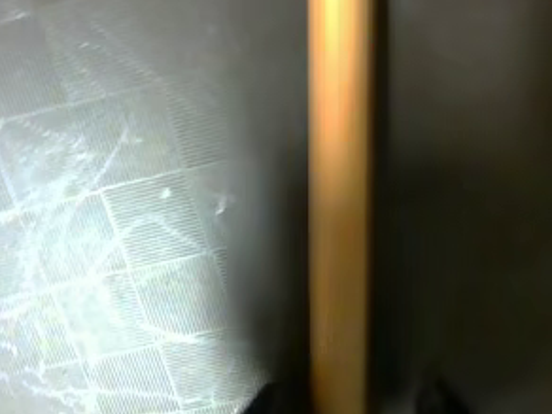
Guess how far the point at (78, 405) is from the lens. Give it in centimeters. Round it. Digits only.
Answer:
10
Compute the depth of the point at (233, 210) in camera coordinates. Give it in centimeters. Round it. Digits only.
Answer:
9
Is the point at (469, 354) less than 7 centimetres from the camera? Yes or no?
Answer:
No.
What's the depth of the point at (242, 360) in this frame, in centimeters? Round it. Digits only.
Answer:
10
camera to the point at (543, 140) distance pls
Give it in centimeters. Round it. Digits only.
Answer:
8
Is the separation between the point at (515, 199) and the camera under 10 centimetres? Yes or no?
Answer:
Yes.
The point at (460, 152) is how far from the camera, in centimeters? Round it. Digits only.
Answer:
8
